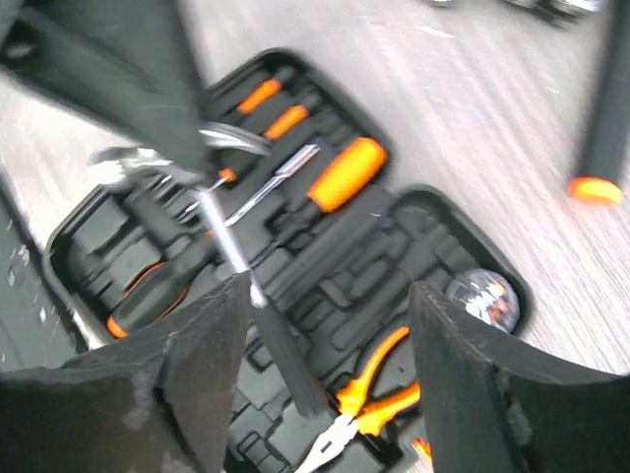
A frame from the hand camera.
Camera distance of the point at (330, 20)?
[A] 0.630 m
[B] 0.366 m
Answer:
B
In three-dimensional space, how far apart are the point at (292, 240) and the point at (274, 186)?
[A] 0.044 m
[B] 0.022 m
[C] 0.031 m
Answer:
A
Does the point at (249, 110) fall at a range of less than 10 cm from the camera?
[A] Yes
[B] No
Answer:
B
